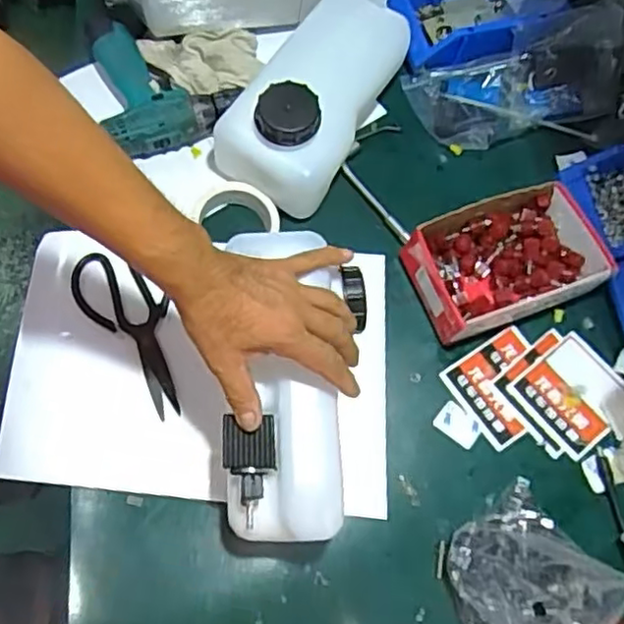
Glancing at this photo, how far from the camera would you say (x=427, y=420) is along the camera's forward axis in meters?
0.69

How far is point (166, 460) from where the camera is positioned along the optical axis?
0.65m

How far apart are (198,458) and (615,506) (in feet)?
1.29

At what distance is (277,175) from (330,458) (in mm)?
293

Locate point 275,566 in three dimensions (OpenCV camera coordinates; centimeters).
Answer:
(-3.8, 22.9, 62.3)

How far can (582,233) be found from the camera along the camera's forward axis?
71.8 cm

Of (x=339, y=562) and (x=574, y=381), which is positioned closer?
(x=339, y=562)

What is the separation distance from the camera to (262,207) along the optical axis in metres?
0.72

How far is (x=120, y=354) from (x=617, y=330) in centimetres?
52.5

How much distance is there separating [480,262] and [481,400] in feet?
0.47

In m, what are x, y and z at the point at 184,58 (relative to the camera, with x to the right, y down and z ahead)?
(-0.158, -0.314, 0.752)

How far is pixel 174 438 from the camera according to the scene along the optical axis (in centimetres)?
65.1

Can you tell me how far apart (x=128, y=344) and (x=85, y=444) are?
0.362 ft

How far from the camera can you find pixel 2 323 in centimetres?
138.8

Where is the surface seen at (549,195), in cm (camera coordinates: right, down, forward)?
(24.8, -12.9, 72.1)

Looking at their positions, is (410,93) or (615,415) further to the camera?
(410,93)

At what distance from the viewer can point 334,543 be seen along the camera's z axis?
63.9 centimetres

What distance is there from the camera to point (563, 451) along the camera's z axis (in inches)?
27.10

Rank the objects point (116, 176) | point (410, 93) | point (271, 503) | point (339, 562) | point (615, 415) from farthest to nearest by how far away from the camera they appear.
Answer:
point (410, 93), point (615, 415), point (339, 562), point (271, 503), point (116, 176)

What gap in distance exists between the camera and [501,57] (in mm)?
792

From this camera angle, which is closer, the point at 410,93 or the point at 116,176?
the point at 116,176

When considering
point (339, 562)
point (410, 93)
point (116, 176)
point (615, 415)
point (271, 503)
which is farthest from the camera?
point (410, 93)

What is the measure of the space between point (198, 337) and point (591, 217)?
1.520 ft
